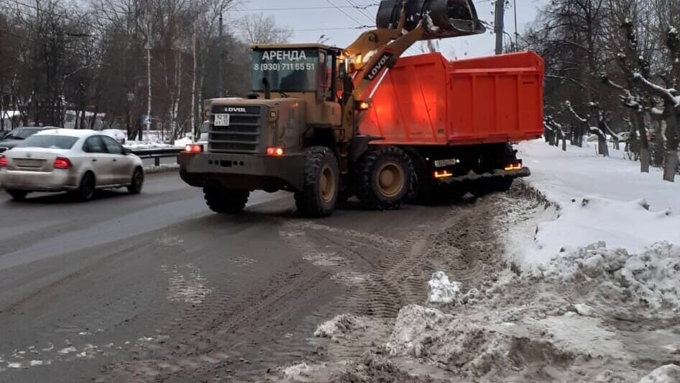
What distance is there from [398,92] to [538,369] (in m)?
11.3

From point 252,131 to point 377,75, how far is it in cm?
391

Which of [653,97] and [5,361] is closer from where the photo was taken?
[5,361]

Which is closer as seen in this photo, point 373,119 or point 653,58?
point 373,119

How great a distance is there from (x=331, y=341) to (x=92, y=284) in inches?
122

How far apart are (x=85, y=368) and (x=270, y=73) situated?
9468 millimetres

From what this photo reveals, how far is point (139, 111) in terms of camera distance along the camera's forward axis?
5487 cm

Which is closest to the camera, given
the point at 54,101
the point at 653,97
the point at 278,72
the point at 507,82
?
the point at 278,72

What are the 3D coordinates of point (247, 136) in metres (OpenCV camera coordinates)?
(-1.61, -0.96, 12.34)

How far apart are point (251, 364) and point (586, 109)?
4644 centimetres

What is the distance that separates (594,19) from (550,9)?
4.07 metres

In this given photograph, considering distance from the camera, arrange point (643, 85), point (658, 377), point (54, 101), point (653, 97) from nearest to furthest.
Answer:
1. point (658, 377)
2. point (643, 85)
3. point (653, 97)
4. point (54, 101)

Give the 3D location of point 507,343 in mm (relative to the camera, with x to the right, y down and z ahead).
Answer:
(1152, 1049, 5018)

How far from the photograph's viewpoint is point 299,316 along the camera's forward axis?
21.2 ft

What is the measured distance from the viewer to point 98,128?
6846cm

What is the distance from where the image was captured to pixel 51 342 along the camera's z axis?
5.48 m

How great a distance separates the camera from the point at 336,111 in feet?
45.0

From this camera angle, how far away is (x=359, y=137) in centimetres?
1440

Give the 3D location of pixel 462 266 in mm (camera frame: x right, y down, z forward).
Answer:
(1505, 914, 8886)

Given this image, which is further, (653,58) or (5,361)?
(653,58)

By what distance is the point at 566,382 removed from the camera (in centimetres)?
447

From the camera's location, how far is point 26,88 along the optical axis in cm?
5048

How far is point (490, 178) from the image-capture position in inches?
677
